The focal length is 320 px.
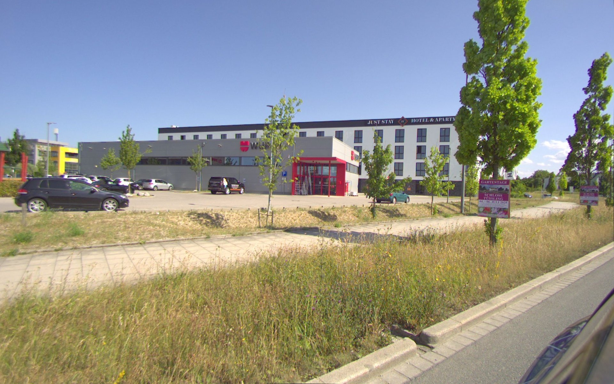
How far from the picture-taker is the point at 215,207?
19007 millimetres

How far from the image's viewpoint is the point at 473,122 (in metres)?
7.92

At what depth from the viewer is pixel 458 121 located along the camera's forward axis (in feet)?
25.6

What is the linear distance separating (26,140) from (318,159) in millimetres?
32339

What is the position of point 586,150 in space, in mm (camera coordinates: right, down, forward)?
(12884, -1662, 14399)

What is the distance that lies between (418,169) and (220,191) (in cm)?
4080

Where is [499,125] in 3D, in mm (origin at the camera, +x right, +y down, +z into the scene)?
(4335, -1335, 6993)

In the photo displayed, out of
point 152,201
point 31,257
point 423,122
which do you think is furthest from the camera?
point 423,122

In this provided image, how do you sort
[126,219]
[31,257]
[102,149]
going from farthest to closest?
[102,149], [126,219], [31,257]

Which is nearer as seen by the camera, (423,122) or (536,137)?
(536,137)

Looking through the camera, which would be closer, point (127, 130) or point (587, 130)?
point (587, 130)

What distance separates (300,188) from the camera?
39.3 metres

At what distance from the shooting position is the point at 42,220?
10459 millimetres

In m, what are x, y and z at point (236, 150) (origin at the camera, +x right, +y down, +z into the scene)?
(-8.60, -4.71, 40.80)

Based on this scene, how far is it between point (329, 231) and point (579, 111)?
1381cm

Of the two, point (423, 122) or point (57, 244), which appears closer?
point (57, 244)

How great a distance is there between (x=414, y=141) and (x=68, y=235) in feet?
201

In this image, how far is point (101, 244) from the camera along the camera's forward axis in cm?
651

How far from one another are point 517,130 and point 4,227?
13.2 m

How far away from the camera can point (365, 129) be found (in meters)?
64.5

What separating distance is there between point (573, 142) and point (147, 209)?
68.5ft

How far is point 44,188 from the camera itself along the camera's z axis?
13.2 metres

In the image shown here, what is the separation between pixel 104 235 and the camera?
7.21 metres
